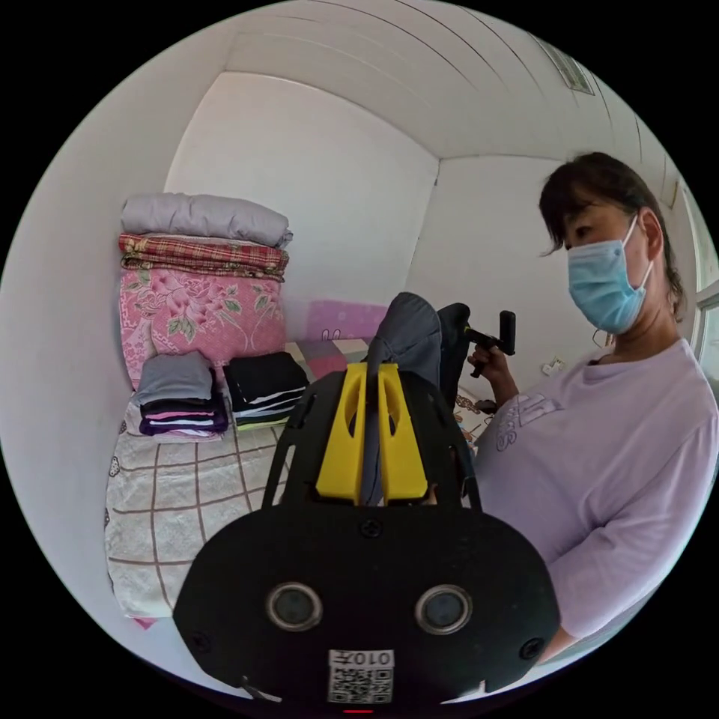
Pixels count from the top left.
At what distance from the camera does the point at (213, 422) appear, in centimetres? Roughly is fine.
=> 81
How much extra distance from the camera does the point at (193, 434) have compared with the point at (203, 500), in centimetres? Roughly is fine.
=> 20
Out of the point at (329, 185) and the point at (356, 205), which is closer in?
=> point at (329, 185)
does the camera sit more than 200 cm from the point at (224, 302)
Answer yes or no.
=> no
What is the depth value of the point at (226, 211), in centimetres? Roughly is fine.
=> 77
